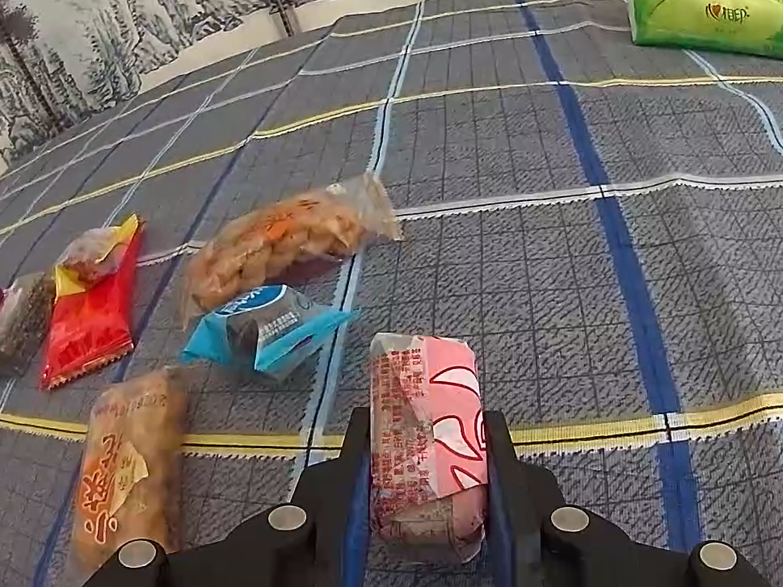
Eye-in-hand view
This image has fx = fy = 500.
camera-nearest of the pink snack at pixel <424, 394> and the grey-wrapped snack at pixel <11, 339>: The pink snack
